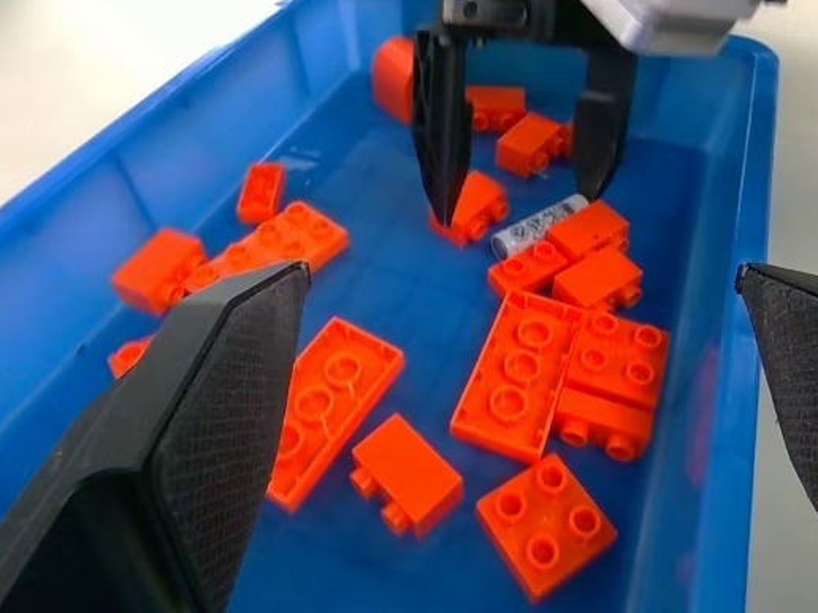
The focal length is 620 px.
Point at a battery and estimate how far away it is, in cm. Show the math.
Location: (528, 232)
Edges: (492, 250), (587, 202)
Size in pixels = √((587 - 492)² + (250 - 202)²) = 106 px
Physical size ≈ 4.6 cm
Distance = focal length · physical size / size in pixels = 620 · 4.6 / 106 = 26.9 cm
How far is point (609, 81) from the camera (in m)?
0.24
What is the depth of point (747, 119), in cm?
23.4
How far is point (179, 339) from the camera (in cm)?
7.0
